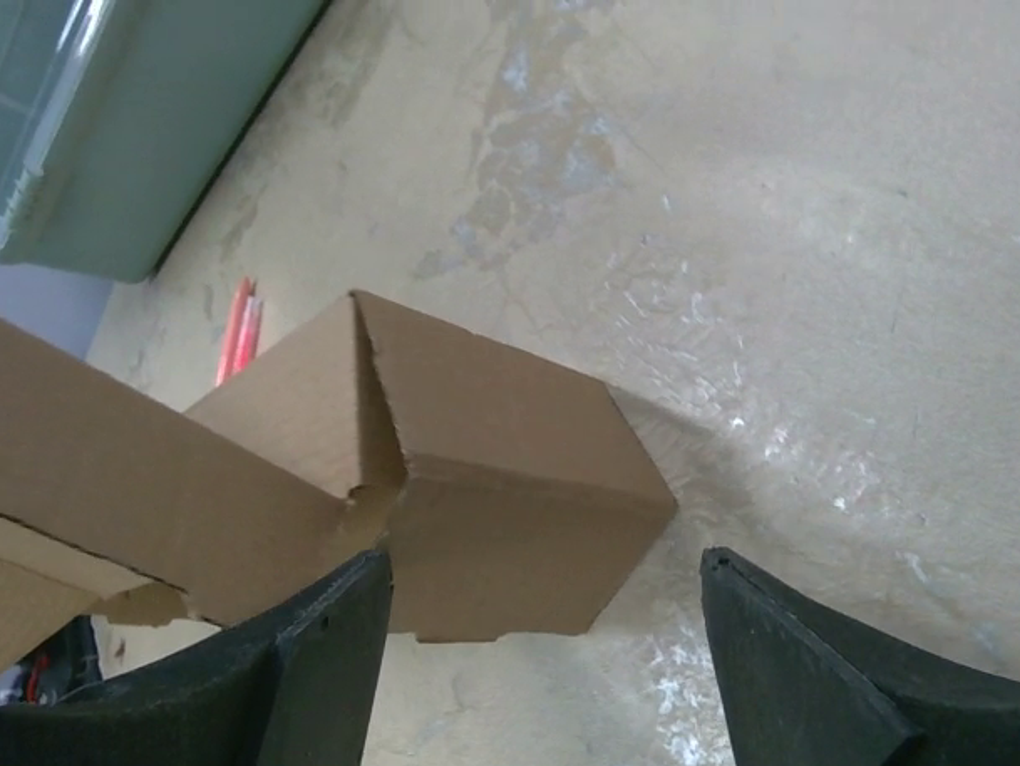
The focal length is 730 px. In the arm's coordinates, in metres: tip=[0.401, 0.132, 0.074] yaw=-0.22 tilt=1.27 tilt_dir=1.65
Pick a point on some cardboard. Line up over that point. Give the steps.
Cardboard: at (471, 445)
Spot straight below the gripper: (713, 618)
Error right in the picture ≈ -0.014 m
Error up in the picture ≈ 0.033 m
Picture right, in the arm's axes = (cos(yaw), sin(yaw)) = (cos(-0.22), sin(-0.22)) = (0.976, -0.218)
Picture up, in the arm's axes = (-sin(yaw), cos(yaw)) = (0.218, 0.976)
Move = error right · picture right + error up · picture up = -0.014 · (0.976, -0.218) + 0.033 · (0.218, 0.976) = (-0.006, 0.035) m
New position = tip + move = (0.401, 0.132) + (-0.006, 0.035) = (0.395, 0.167) m
Length of the move = √((-0.006)² + 0.035²) = 0.036 m
Lined up before the move (within 0.02 m)? 0.036 ≥ 0.02, so no
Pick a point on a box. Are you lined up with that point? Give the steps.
Box: at (42, 502)
Spot straight below the gripper: (713, 618)
Error right in the picture ≈ -0.035 m
Error up in the picture ≈ 0.009 m
Picture right, in the arm's axes = (cos(yaw), sin(yaw)) = (cos(-0.22), sin(-0.22)) = (0.976, -0.218)
Picture up, in the arm's axes = (-sin(yaw), cos(yaw)) = (0.218, 0.976)
Move = error right · picture right + error up · picture up = -0.035 · (0.976, -0.218) + 0.009 · (0.218, 0.976) = (-0.032, 0.016) m
New position = tip + move = (0.401, 0.132) + (-0.032, 0.016) = (0.369, 0.148) m
Length of the move = √((-0.032)² + 0.016²) = 0.036 m
Lined up (within 0.02 m)? 0.036 ≥ 0.02, so no
